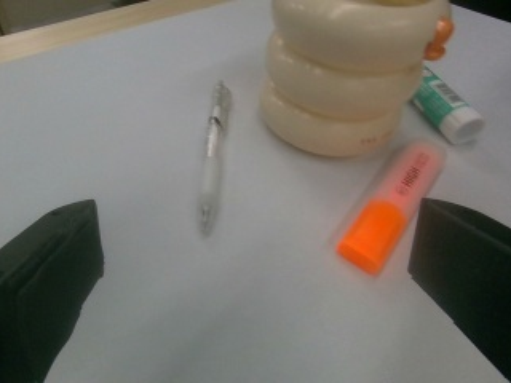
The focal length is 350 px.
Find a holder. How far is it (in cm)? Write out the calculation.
Pixel: (342, 72)
Edge pixels: (267, 78), (420, 78)
Size in pixels = 420 - 267 = 153 px
True size ≈ 9.2 cm
Depth = focal length × true size / size in pixels = 350 × 9.2 / 153 = 21.0 cm
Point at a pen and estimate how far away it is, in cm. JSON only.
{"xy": [214, 150], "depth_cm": 23.6}
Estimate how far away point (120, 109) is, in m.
0.266
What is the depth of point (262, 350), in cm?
15.5
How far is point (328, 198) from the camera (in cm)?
21.6
